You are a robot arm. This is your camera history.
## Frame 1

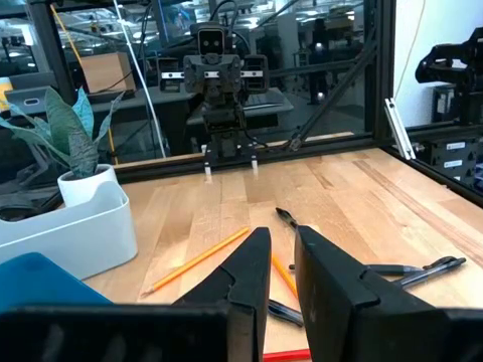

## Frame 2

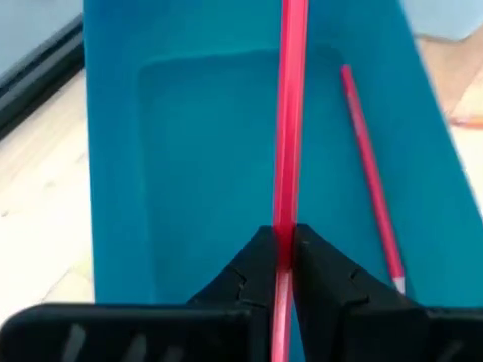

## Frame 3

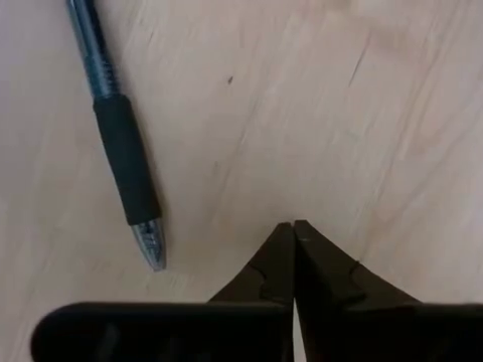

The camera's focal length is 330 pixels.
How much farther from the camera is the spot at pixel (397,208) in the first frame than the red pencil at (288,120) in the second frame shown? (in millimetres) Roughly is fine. 388
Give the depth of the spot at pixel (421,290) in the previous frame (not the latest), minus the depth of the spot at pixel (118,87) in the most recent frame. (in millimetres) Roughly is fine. 106
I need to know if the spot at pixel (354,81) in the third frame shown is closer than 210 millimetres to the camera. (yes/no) yes
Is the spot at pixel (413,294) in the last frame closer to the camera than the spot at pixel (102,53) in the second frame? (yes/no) yes
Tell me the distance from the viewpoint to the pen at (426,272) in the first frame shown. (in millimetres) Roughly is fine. 330
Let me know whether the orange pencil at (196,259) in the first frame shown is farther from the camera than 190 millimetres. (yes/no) yes
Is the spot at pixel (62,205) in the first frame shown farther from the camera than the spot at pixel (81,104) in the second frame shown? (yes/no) yes
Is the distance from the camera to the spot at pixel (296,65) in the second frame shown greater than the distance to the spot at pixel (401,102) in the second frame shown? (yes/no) no
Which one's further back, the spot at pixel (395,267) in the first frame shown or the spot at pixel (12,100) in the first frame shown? spot at pixel (12,100) in the first frame shown
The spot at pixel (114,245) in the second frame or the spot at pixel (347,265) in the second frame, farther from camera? spot at pixel (114,245) in the second frame
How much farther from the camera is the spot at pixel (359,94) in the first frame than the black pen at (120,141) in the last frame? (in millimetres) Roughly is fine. 680
